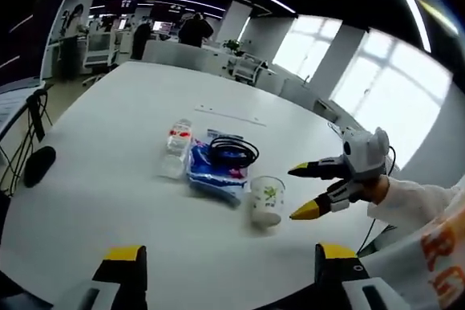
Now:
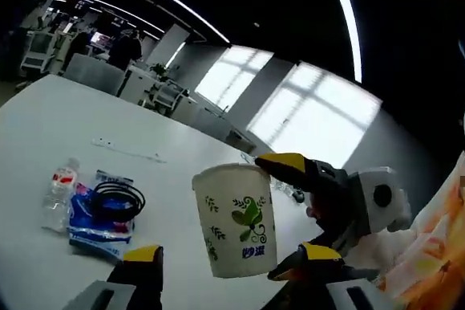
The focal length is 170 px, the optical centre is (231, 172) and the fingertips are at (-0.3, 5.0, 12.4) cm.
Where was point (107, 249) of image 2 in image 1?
[227, 191]
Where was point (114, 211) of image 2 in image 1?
[231, 160]
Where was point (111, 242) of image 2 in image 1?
[228, 186]
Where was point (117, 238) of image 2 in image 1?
[234, 183]
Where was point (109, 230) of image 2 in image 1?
[226, 176]
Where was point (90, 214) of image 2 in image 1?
[209, 162]
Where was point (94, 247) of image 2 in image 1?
[216, 189]
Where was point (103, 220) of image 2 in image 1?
[220, 168]
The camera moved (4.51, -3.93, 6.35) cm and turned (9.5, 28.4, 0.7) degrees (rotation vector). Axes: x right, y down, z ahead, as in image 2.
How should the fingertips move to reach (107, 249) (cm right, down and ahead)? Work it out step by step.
Same point in image 1: (227, 191)
Lens distortion: too large to triangulate
Estimated depth ≈ 19.9 cm
Right of the camera ≈ -19.9 cm
Down from the camera ≈ 12.4 cm
Offset = (right, down, depth) − fingertips = (-19.9, 12.4, 19.9) − (-0.3, 5.0, 12.4) = (-19.6, 7.4, 7.5) cm
Between the fingers? no
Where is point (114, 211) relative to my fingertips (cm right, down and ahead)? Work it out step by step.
Same point in image 1: (231, 160)
Lens distortion: too large to triangulate
Estimated depth ≈ 24.4 cm
Right of the camera ≈ -20.8 cm
Down from the camera ≈ 6.9 cm
Offset = (right, down, depth) − fingertips = (-20.8, 6.9, 24.4) − (-0.3, 5.0, 12.4) = (-20.5, 1.9, 12.0) cm
Between the fingers? no
